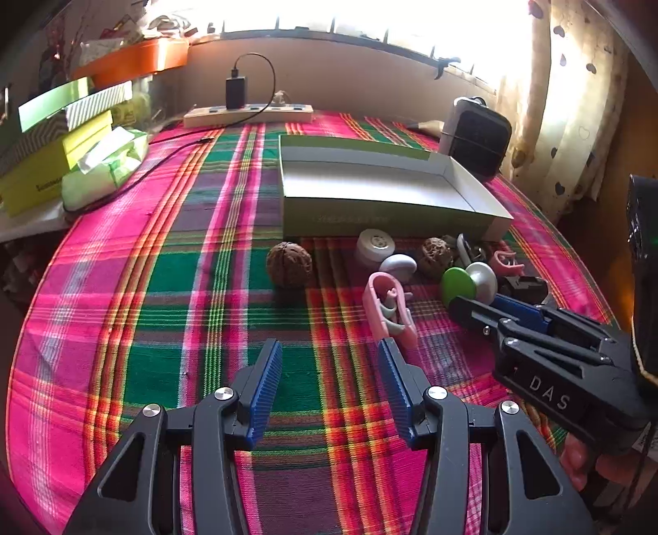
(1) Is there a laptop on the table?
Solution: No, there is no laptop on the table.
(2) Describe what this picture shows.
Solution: Black robot grippers reach over a table with a bright plaid cloth, where an open box, walnuts and small pink, white and green items sit near a curtained window.
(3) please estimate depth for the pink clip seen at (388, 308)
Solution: Maybe 14.6 centimeters.
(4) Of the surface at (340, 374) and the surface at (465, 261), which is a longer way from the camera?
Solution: the surface at (465, 261)
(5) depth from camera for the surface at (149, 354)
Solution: That's 11.5 centimeters.
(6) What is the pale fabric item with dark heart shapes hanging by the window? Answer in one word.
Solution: Curtain
